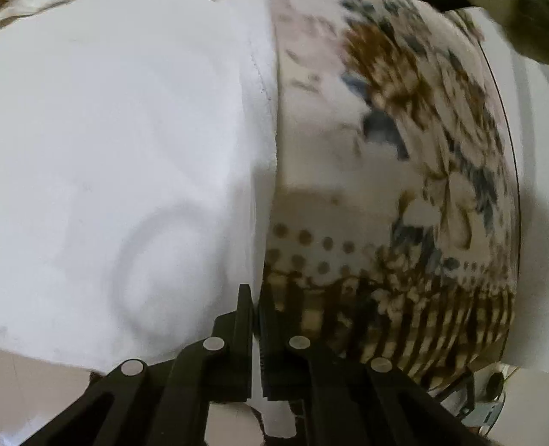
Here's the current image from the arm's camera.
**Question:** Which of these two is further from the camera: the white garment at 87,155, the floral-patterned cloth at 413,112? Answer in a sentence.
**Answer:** The more distant is the floral-patterned cloth.

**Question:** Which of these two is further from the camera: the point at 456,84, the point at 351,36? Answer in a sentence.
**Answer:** The more distant is the point at 456,84.

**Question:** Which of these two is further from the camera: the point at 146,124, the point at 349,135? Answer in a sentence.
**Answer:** The more distant is the point at 349,135.

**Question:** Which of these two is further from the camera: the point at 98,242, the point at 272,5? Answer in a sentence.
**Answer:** The more distant is the point at 272,5.

